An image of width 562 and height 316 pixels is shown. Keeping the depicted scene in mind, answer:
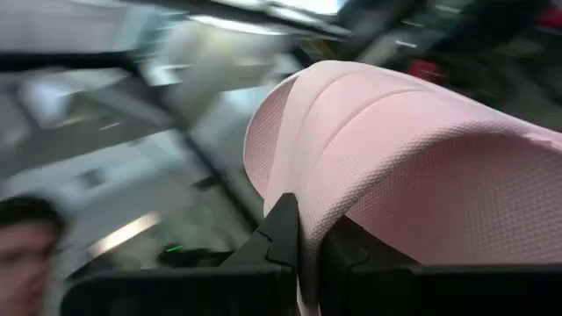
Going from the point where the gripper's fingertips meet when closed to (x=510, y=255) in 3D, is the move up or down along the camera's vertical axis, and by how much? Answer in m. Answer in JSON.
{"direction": "down", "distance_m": 0.020}

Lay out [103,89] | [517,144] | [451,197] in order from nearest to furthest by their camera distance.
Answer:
[517,144], [451,197], [103,89]

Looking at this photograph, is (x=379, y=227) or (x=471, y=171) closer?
(x=471, y=171)

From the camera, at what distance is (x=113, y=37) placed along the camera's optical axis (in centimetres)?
179.4

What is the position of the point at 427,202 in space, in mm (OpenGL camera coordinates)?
(64, -20, -123)

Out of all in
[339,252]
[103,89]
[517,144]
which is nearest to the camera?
[339,252]

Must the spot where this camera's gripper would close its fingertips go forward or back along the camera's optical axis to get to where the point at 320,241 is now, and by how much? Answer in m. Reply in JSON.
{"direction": "back", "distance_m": 0.029}

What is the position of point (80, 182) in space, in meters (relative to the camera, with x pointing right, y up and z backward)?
(-1.547, -0.207, -2.198)

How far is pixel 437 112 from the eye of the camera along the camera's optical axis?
2.99 inches

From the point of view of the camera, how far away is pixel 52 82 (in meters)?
1.806

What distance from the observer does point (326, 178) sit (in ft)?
0.271

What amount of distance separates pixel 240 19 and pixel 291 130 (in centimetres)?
200.0

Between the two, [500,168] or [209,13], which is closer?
[500,168]

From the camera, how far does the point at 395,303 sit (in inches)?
1.69

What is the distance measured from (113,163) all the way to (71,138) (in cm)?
36.5

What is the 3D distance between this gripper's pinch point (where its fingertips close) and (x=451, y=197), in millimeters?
62

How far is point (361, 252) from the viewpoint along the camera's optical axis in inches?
2.49

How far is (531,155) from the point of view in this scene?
0.322ft

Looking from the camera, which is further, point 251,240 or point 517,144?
point 517,144

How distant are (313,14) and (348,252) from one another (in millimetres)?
2881

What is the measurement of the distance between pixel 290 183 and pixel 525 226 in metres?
0.089

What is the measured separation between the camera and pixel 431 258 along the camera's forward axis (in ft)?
0.415

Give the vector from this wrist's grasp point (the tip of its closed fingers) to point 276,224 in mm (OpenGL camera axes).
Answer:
(-11, 0, 32)

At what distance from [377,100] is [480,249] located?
3.16 inches

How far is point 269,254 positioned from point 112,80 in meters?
2.383

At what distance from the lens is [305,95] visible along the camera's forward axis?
0.123m

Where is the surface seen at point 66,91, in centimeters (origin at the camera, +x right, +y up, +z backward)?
(-141.9, 42.4, -188.1)
